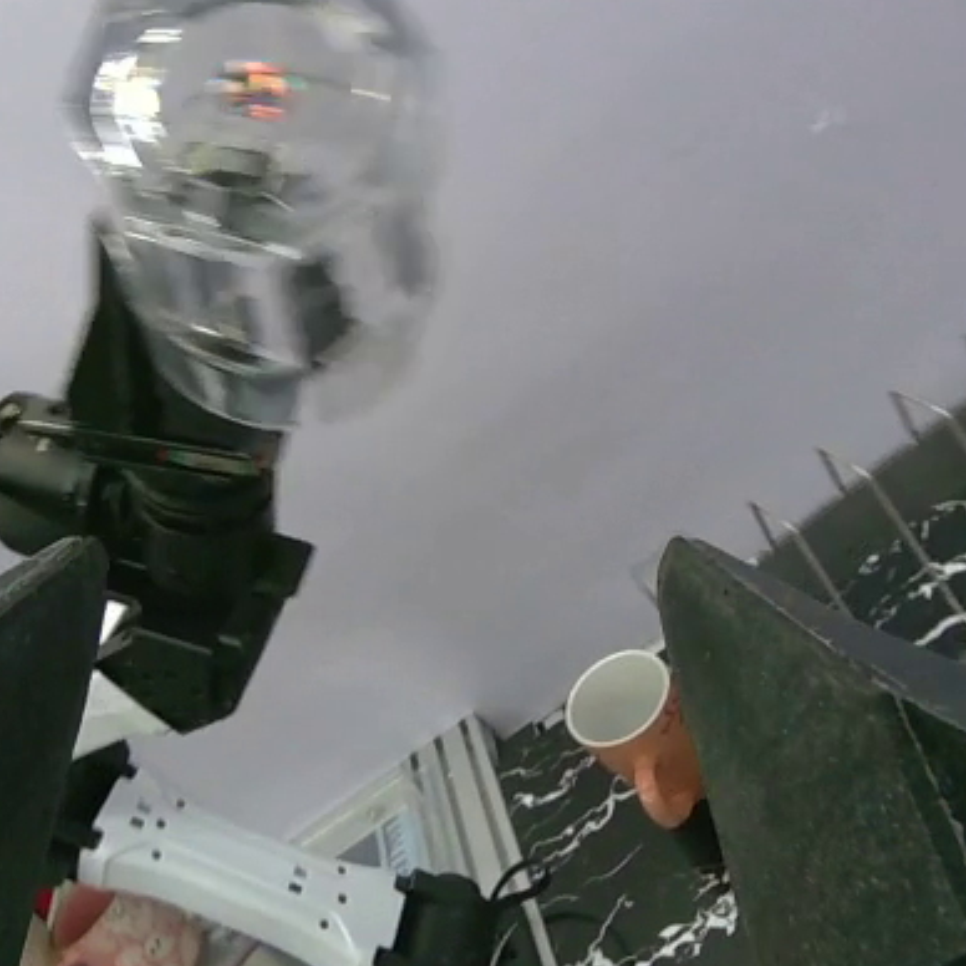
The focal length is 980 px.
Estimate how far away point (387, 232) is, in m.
0.181
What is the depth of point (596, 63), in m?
0.719
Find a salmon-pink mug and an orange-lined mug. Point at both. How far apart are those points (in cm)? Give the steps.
Salmon-pink mug: pixel (123, 944), depth: about 87.4 cm
Orange-lined mug: pixel (621, 713), depth: about 69.1 cm
Offset across the image: about 48.4 cm
Depth offset = 87.4 - 69.1 = 18.3 cm
Straight-line distance = sqrt(offset across the image^2 + depth offset^2) = sqrt(48.4^2 + 18.3^2) = 51.7 cm
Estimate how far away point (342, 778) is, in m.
0.949
